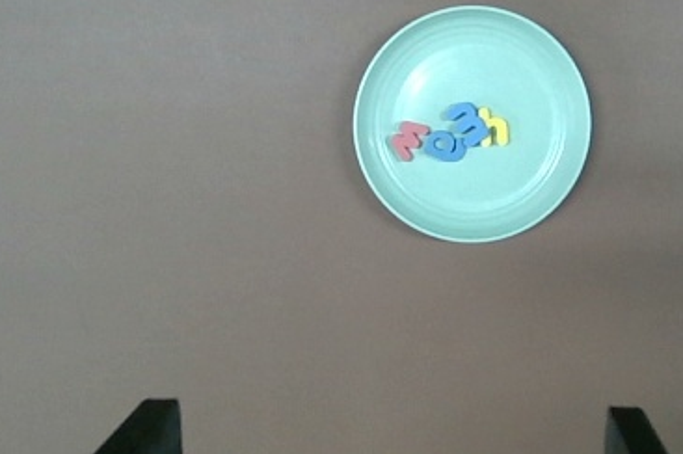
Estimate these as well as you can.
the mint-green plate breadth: 20.0cm.
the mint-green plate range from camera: 62.1cm.
